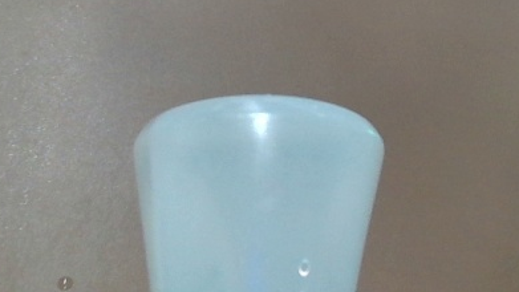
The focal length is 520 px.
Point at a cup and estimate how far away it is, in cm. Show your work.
Location: (259, 185)
Edge pixels: (146, 258), (360, 258)
Size in pixels = 360 - 146 = 214 px
Actual size ≈ 5.3 cm
Depth = focal length * actual size / size in pixels = 520 * 5.3 / 214 = 12.9 cm
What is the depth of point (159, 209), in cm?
12.5
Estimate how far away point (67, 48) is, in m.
0.345
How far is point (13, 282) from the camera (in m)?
0.280
